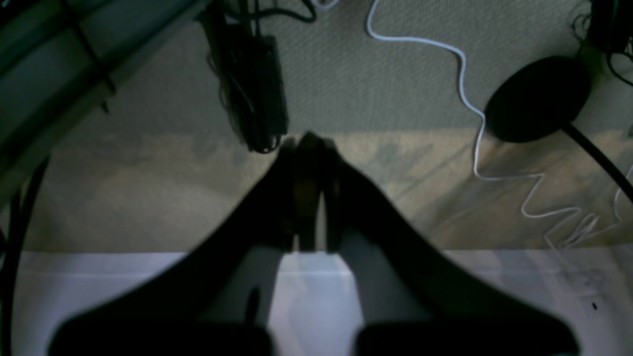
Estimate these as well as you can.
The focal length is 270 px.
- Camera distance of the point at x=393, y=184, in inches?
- Approximately 34.1 in.
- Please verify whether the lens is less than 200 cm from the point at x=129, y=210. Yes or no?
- yes
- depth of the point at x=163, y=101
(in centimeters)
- Looks like 64.5 cm.
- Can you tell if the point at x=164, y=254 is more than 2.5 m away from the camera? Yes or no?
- no
